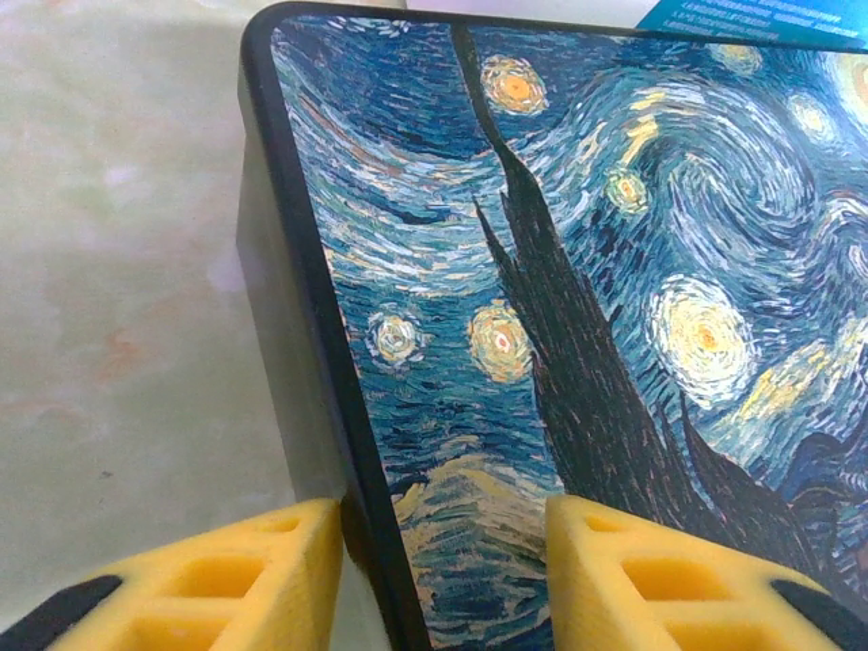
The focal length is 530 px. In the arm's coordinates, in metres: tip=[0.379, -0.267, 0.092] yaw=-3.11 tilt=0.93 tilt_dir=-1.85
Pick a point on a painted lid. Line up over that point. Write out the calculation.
Painted lid: pixel (610, 271)
Spot straight below the gripper: (440, 491)
Gap right in the image ≈ 0.036 m
Gap up in the image ≈ 0.046 m
Image right, in the arm's axes = (cos(yaw), sin(yaw)) = (cos(-3.11), sin(-3.11)) = (-1.000, -0.032)
Image up, in the arm's axes = (-sin(yaw), cos(yaw)) = (0.032, -1.000)
Move = gap right × image right + gap up × image up = 0.036 × (-1.000, -0.032) + 0.046 × (0.032, -1.000) = (-0.035, -0.047) m
Goal = tip + move = (0.379, -0.267) + (-0.035, -0.047) = (0.344, -0.314) m
Distance to move = √((-0.035)² + (-0.047)²) = 0.059 m
Lined up already (within 0.02 m)? 0.059 ≥ 0.02, so no
